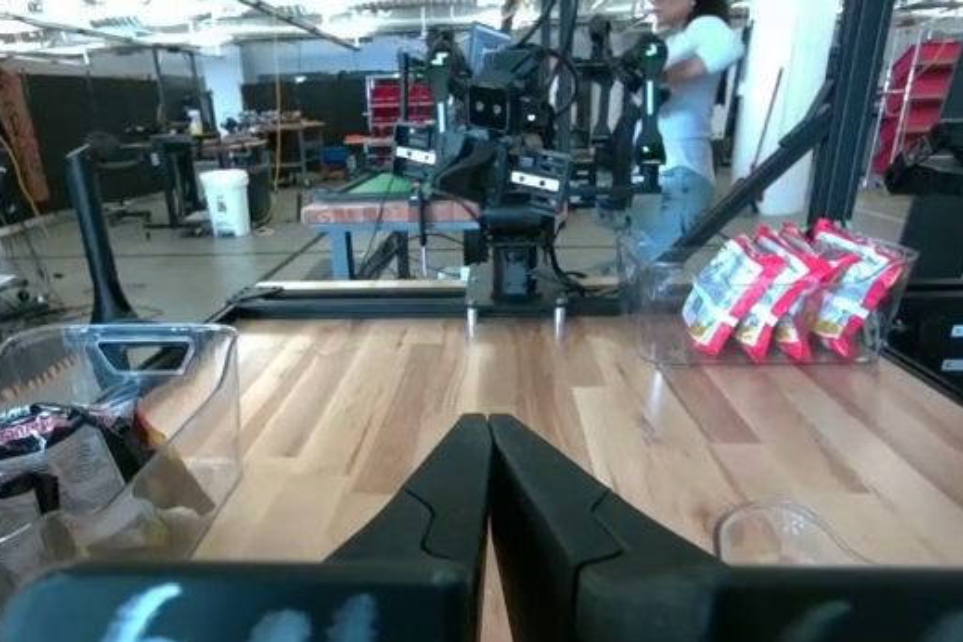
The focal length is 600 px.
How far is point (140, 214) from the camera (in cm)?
550.3
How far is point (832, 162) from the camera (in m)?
0.659
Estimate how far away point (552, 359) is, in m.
0.626
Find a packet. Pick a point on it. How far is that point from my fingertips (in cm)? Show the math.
Where the fingertips would meet: pixel (494, 444), depth ≈ 11.0 cm
Packet: pixel (737, 277), depth ≈ 58.1 cm
Ahead = object depth - fingertip depth = 58.1 - 11.0 = 47.1 cm
Right of the fingertips ≈ 28.1 cm
Down from the fingertips ≈ -7.9 cm
Straight-line distance = √(ahead² + right² + down²) = √(47.1² + 28.1² + (-7.9)²) = 55.4 cm
